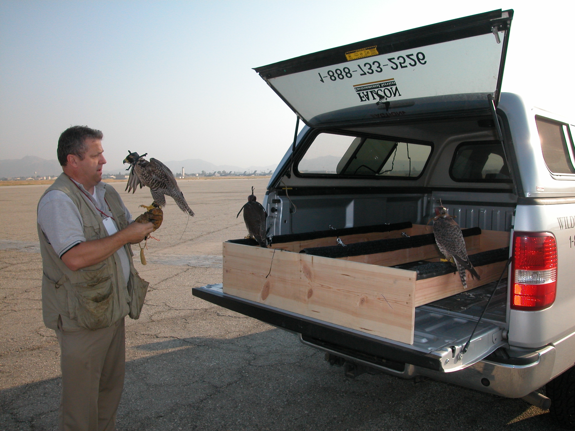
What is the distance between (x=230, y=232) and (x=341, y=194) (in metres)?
7.35

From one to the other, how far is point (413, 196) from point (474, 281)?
3113mm

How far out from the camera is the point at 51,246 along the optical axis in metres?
2.47

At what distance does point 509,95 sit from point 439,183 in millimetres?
3327

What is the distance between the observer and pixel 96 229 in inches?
102

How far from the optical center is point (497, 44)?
2406mm

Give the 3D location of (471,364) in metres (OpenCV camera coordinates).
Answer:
(1.05, 0.85, 2.34)

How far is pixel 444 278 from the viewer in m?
2.71

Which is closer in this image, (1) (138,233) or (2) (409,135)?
(1) (138,233)

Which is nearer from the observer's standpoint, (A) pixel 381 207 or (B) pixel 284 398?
(B) pixel 284 398

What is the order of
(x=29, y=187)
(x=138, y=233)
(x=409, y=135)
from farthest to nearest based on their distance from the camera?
(x=29, y=187), (x=409, y=135), (x=138, y=233)

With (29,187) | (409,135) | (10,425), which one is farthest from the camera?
(29,187)

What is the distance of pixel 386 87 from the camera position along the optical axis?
315 cm

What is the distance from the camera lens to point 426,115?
3.30m

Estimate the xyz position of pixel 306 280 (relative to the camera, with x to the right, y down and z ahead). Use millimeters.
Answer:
(136, 460, 2893)

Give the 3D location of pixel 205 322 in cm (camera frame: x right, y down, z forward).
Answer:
(-102, 134, 511)

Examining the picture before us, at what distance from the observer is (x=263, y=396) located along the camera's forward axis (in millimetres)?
3506

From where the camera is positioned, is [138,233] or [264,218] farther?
[264,218]

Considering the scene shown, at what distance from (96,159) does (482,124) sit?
13.1 ft

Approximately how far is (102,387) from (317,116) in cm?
281

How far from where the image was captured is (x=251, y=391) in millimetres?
3582

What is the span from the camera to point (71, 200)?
2.45 meters

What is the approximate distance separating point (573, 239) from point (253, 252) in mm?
2233
